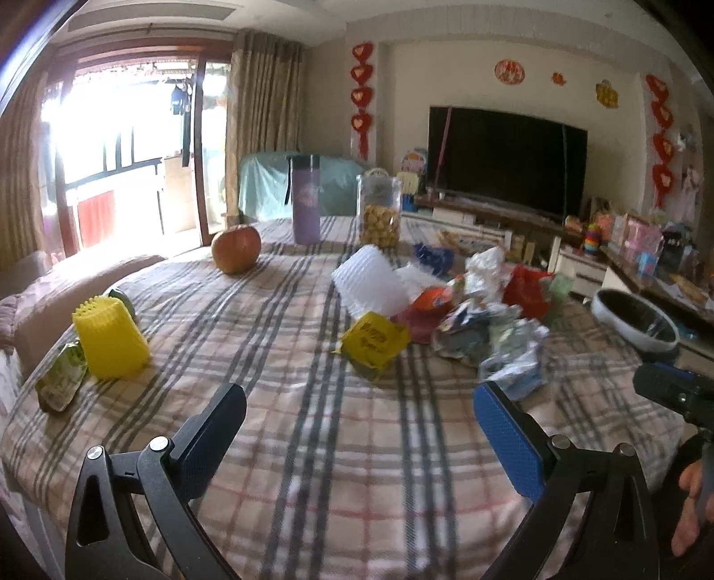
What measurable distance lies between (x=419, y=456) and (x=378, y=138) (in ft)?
8.268

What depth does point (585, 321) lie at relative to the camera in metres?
0.305

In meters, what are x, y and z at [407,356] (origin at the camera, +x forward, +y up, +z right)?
(0.263, -0.049, 0.045)

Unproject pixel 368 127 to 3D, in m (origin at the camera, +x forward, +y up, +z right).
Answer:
(2.072, 1.589, 0.070)

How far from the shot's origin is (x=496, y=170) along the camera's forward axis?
1600 millimetres

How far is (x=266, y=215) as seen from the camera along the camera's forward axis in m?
2.097

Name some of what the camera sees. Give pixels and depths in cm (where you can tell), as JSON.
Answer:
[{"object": "small green packet", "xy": [60, 382]}, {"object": "apple", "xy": [235, 248], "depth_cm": 42.0}, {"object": "yellow cup", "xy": [112, 341]}, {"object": "purple bottle", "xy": [306, 201], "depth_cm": 53.4}, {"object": "biscuit jar", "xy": [379, 210], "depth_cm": 53.0}, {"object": "white foam sleeve", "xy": [371, 286], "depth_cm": 27.5}]

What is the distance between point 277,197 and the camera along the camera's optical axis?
6.537 feet

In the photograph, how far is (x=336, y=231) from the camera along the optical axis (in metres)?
0.671

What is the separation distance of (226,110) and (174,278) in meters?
2.324

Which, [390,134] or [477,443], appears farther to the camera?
[390,134]

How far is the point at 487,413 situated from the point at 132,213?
3.838m

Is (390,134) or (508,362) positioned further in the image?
(390,134)

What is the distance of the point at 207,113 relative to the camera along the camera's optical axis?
1.993 meters

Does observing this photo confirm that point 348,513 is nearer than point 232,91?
Yes

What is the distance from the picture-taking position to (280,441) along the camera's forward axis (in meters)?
0.171

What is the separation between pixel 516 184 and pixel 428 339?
1861 millimetres

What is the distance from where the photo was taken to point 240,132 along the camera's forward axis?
193.0 cm
